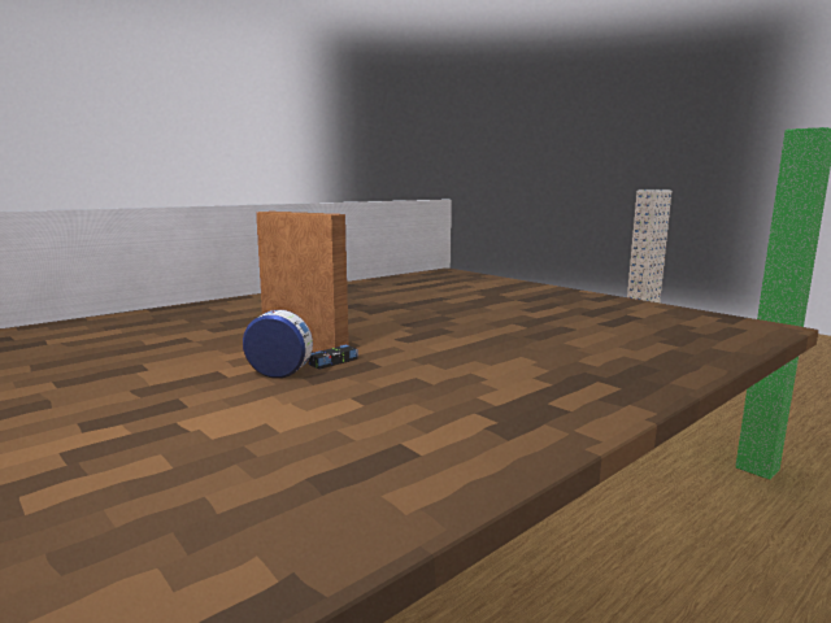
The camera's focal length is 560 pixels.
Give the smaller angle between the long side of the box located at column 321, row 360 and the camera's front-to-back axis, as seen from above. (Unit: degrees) 47°.
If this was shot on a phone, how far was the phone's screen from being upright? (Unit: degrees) 13°.
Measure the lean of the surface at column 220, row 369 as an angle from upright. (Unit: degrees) 90°.
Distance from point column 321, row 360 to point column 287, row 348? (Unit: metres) 0.064 m.
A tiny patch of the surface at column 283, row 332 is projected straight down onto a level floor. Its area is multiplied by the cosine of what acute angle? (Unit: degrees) 90°.
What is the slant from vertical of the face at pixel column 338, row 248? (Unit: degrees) 0°.
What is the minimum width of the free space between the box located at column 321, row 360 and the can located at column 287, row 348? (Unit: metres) 0.018 m.
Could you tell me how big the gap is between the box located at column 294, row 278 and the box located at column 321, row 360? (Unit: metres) 0.006 m.
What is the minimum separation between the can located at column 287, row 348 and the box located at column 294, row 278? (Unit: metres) 0.072 m.
